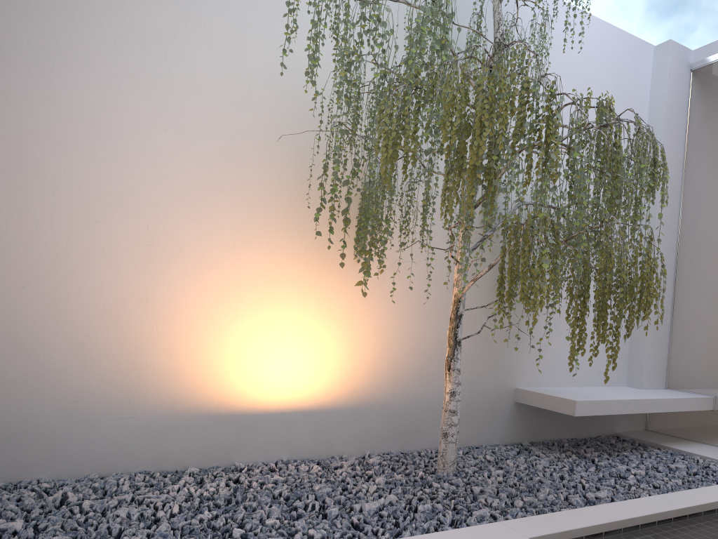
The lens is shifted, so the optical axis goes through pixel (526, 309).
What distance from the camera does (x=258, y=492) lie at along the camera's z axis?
2.80m

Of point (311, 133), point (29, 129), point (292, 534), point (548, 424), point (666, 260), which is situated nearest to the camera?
point (292, 534)

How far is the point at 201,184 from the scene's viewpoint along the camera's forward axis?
3.14m

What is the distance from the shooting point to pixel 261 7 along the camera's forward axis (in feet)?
10.8

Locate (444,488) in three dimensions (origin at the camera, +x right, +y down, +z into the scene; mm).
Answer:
(-404, 941, 3109)

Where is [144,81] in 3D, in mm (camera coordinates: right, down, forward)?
(-1941, -1148, 2976)

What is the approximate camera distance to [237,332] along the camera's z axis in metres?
3.26

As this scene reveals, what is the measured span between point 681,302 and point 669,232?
0.61 meters

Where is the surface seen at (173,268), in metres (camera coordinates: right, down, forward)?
(-1.84, -0.21, 3.07)

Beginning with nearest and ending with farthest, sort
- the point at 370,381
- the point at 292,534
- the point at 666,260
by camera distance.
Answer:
the point at 292,534
the point at 370,381
the point at 666,260

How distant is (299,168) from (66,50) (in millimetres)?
1153

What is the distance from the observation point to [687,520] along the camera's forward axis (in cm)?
289

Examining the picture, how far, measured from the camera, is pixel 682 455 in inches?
172

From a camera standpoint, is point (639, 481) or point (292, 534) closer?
point (292, 534)

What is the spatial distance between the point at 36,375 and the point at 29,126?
3.79ft

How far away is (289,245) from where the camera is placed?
3.41 m

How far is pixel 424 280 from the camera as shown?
392cm

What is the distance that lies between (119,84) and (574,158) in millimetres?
2285

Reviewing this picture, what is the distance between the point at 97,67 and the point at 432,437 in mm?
2760

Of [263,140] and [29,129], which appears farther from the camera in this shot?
[263,140]

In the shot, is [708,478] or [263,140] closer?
[263,140]

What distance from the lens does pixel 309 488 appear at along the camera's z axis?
2.96 metres

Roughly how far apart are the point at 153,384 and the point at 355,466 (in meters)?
1.14
